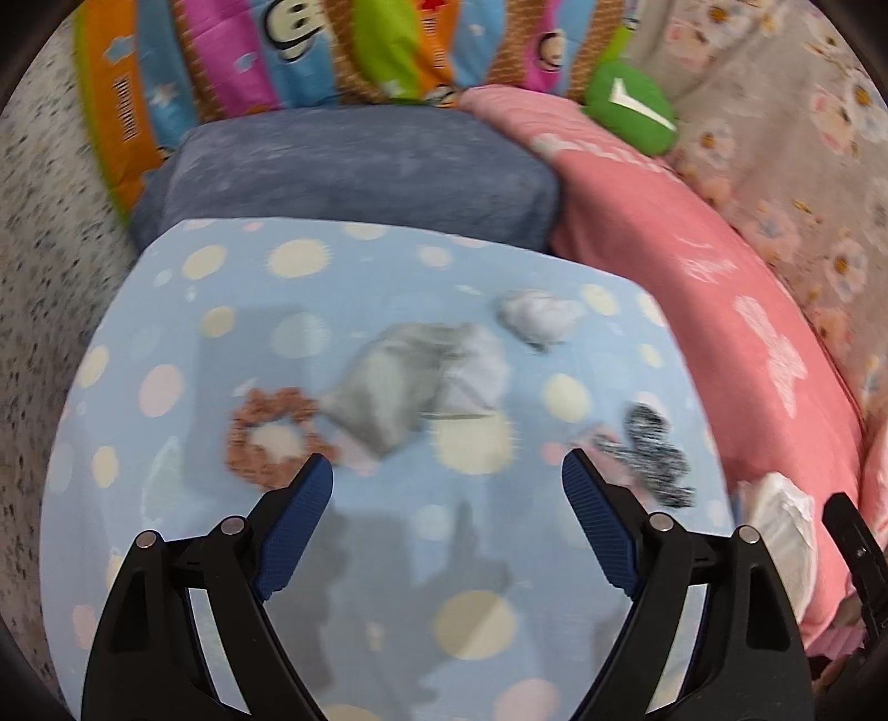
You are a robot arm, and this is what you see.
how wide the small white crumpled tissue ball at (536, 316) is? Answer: 69 millimeters.
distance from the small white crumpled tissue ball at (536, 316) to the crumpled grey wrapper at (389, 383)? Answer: 138 millimeters.
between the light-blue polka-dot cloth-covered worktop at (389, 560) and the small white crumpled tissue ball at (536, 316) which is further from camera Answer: The small white crumpled tissue ball.
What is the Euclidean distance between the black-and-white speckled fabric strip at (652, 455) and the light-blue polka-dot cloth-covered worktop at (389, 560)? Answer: 230 millimeters.
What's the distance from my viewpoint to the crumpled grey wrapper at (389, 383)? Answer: 216 millimeters.
